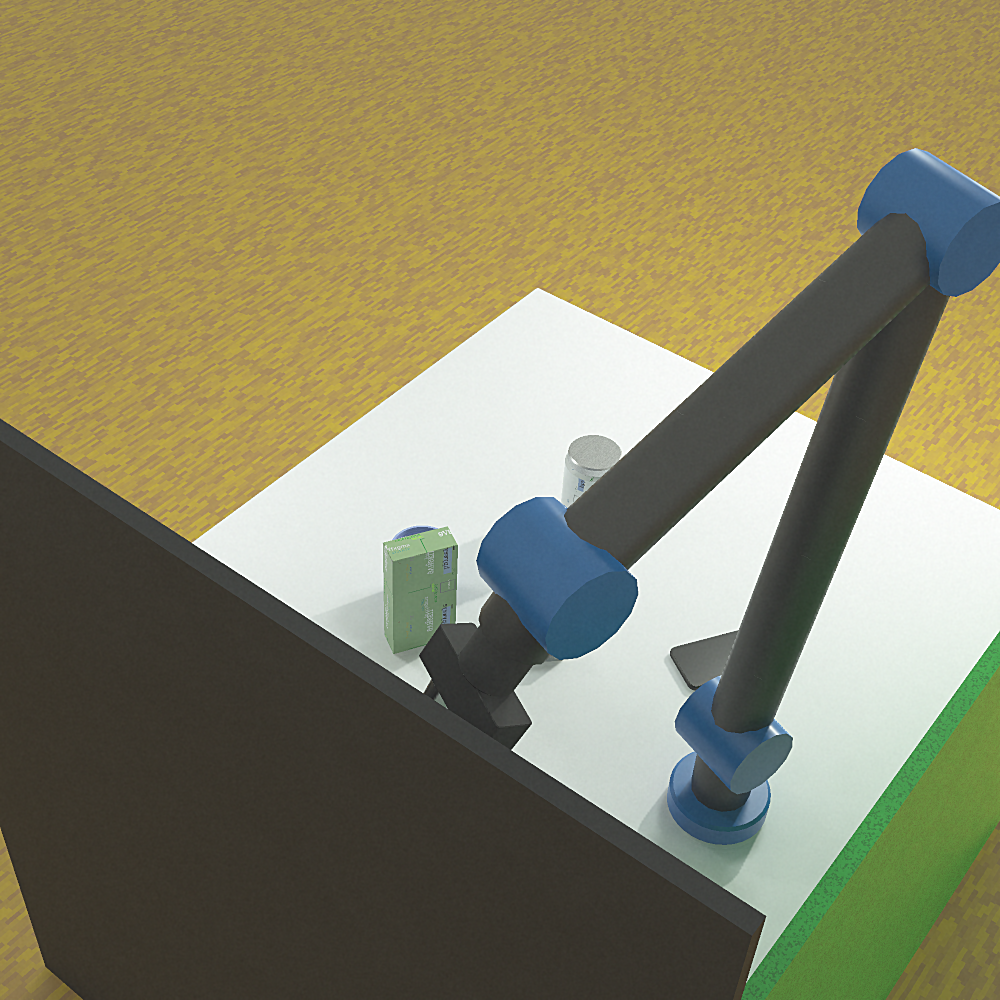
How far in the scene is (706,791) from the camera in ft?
5.799

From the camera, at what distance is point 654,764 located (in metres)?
1.868

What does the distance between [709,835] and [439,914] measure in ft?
1.721

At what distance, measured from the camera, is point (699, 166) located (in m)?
4.155

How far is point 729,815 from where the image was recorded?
1776 millimetres

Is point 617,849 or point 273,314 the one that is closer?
point 617,849

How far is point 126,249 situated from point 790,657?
2.597 m

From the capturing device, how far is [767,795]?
179.9 cm

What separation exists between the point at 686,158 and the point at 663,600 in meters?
2.394

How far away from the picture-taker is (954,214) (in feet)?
4.164

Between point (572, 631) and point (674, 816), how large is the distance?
2.210 ft

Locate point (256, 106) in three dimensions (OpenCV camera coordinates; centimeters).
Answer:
(-69.7, -112.6, 429.3)

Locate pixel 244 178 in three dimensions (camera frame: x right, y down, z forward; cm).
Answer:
(-68.3, -86.0, 401.3)

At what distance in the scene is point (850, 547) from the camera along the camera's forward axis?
216.3 centimetres

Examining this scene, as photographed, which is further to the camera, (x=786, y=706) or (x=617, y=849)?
(x=786, y=706)

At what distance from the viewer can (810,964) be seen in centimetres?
138.5

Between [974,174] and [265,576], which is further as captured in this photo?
[974,174]

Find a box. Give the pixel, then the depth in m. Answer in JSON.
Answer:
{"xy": [419, 587], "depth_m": 1.912}
